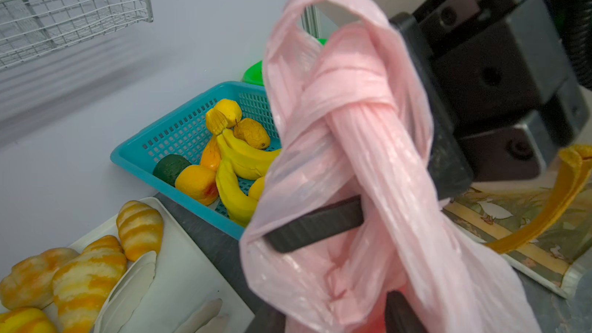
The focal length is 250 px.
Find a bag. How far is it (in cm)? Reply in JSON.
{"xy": [352, 117], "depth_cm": 7.1}
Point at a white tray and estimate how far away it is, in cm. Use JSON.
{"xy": [187, 283], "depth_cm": 34.0}
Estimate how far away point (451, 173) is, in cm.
9.4
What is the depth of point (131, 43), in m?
0.422
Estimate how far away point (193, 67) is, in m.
0.514
